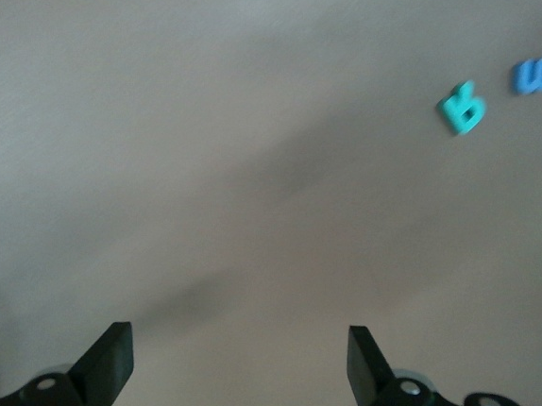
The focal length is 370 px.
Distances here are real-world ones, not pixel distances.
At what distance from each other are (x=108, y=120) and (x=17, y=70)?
57 millimetres

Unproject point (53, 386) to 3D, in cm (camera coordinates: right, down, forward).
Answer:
(-6.3, 5.3, 10.3)

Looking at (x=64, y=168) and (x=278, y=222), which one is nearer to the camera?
(x=64, y=168)

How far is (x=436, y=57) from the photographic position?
0.908 feet

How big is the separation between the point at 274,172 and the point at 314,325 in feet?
0.475

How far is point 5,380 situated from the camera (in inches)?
10.78

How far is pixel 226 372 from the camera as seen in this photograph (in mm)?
317

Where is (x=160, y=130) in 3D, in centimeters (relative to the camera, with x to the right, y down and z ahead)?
(-7.5, -4.9, 24.7)

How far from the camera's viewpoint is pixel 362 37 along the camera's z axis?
0.852 feet

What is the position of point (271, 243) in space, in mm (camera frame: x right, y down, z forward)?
(0, 32, 290)

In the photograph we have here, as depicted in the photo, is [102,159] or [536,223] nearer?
[102,159]

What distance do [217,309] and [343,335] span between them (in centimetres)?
12.1

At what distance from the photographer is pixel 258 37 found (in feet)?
0.800

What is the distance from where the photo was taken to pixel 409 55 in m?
0.272

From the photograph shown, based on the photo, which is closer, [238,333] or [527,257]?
[238,333]

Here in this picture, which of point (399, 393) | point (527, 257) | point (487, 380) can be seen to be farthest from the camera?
point (487, 380)

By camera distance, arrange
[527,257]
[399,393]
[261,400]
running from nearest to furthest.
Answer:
[399,393] < [261,400] < [527,257]

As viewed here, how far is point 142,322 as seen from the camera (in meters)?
0.285

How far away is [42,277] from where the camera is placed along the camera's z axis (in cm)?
25.7

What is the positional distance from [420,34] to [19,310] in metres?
0.356

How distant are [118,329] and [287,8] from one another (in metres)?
0.218

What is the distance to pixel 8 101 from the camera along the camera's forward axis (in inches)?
8.71

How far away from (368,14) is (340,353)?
0.934ft
